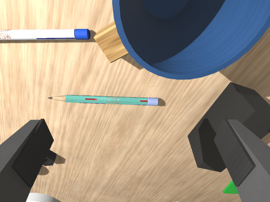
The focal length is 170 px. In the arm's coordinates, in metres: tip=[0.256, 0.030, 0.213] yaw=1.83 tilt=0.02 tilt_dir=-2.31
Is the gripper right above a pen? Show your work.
Pen: pixel (45, 34)
Going straight down, the gripper lands at: (135, 50)
Error right in the picture ~ -0.086 m
Error up in the picture ~ 0.018 m
Picture right, in the arm's axes = (cos(yaw), sin(yaw)) = (cos(1.83), sin(1.83)) = (-0.256, 0.967)
Picture up, in the arm's axes = (-sin(yaw), cos(yaw)) = (-0.967, -0.256)
Move = error right * picture right + error up * picture up = -0.086 * (-0.256, 0.967) + 0.018 * (-0.967, -0.256) = (0.005, -0.088) m
New position = tip + move = (0.256, 0.030) + (0.005, -0.088) = (0.261, -0.058) m
Length of the move = sqrt(0.005**2 + (-0.088)**2) = 0.088 m
Lined up (within 0.02 m)? 0.088 >= 0.02, so no
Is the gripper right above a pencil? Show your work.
Pencil: pixel (107, 100)
Going straight down, the gripper lands at: (135, 50)
Error right in the picture ~ -0.034 m
Error up in the picture ~ -0.060 m
Picture right, in the arm's axes = (cos(yaw), sin(yaw)) = (cos(1.83), sin(1.83)) = (-0.256, 0.967)
Picture up, in the arm's axes = (-sin(yaw), cos(yaw)) = (-0.967, -0.256)
Move = error right * picture right + error up * picture up = -0.034 * (-0.256, 0.967) + (-0.060) * (-0.967, -0.256) = (0.067, -0.018) m
New position = tip + move = (0.256, 0.030) + (0.067, -0.018) = (0.323, 0.012) m
Length of the move = sqrt(0.067**2 + (-0.018)**2) = 0.069 m
Lined up (within 0.02 m)? 0.069 >= 0.02, so no
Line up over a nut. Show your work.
Nut: pixel (51, 157)
Going straight down, the gripper lands at: (135, 50)
Error right in the picture ~ -0.139 m
Error up in the picture ~ -0.179 m
Picture right, in the arm's axes = (cos(yaw), sin(yaw)) = (cos(1.83), sin(1.83)) = (-0.256, 0.967)
Picture up, in the arm's axes = (-sin(yaw), cos(yaw)) = (-0.967, -0.256)
Move = error right * picture right + error up * picture up = -0.139 * (-0.256, 0.967) + (-0.179) * (-0.967, -0.256) = (0.209, -0.089) m
New position = tip + move = (0.256, 0.030) + (0.209, -0.089) = (0.465, -0.059) m
Length of the move = sqrt(0.209**2 + (-0.089)**2) = 0.227 m
Lined up before the move (within 0.02 m)? 0.227 >= 0.02, so no
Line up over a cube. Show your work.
Cube: pixel (110, 42)
Going straight down, the gripper lands at: (135, 50)
Error right in the picture ~ -0.022 m
Error up in the picture ~ 0.016 m
Picture right, in the arm's axes = (cos(yaw), sin(yaw)) = (cos(1.83), sin(1.83)) = (-0.256, 0.967)
Picture up, in the arm's axes = (-sin(yaw), cos(yaw)) = (-0.967, -0.256)
Move = error right * picture right + error up * picture up = -0.022 * (-0.256, 0.967) + 0.016 * (-0.967, -0.256) = (-0.010, -0.025) m
New position = tip + move = (0.256, 0.030) + (-0.010, -0.025) = (0.246, 0.005) m
Length of the move = sqrt((-0.010)**2 + (-0.025)**2) = 0.027 m
Lined up before the move (within 0.02 m)? 0.027 >= 0.02, so no
